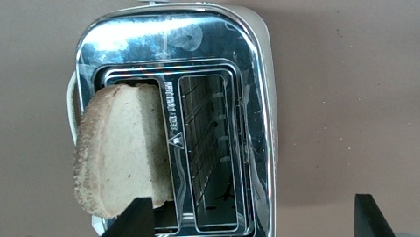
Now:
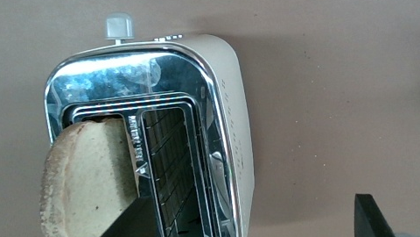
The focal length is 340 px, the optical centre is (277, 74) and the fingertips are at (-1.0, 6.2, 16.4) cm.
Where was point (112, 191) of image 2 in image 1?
[143, 160]
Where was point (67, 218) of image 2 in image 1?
[102, 183]
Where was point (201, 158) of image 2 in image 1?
[238, 130]
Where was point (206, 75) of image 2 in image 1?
[250, 42]
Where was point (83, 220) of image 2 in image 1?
[116, 188]
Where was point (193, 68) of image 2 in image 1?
[237, 33]
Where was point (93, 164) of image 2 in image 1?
[126, 130]
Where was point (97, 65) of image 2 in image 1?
[134, 25]
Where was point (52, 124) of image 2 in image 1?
[83, 86]
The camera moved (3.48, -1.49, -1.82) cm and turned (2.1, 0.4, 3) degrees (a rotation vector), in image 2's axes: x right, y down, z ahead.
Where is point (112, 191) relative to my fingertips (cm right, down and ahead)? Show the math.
Match in image 1: (143, 160)
Lens distortion: small
Without the rotation = (143, 160) rotated by (-2.1, -0.4, -3) degrees = (144, 181)
Parallax in x = 144 - 112 = 32 px
Pixels from centre = 144 - 277 = -133 px
Depth = (focal length × move right - pixels from centre × move ahead) / parallax = (340 × 3.48 - (-133) × (-1.82)) / 32 = (1183.2 - 242.06) / 32 = 941.14 / 32 = 29.4 cm
Right of the camera = (x - centre x) × depth / focal length = (112 - 277) × 29.4 / 340 = -14.3 cm
Down from the camera = (y - centre y) × depth / focal length = (191 - 74) × 29.4 / 340 = 10.1 cm
From the fingertips = (right, down, depth) - fingertips = (-14.3, 10.1, 29.4) - (-1.0, 6.2, 16.4) = (-13.3, 3.9, 13.0) cm
Between the fingers? no
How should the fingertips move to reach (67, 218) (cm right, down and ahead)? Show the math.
Match in image 1: (102, 183)
Lens distortion: small
Without the rotation = (102, 183) rotated by (-2.1, -0.4, -3) degrees = (103, 207)
Parallax in x = 103 - 67 = 36 px
Pixels from centre = 103 - 277 = -174 px
Depth = (focal length × move right - pixels from centre × move ahead) / parallax = (340 × 3.48 - (-174) × (-1.82)) / 36 = (1183.2 - 316.68) / 36 = 866.52 / 36 = 24.1 cm
Right of the camera ≈ -15.1 cm
Down from the camera ≈ 10.2 cm
From the fingertips = (right, down, depth) - fingertips = (-15.1, 10.2, 24.1) - (-1.0, 6.2, 16.4) = (-14.1, 4.0, 7.7) cm
Between the fingers? no
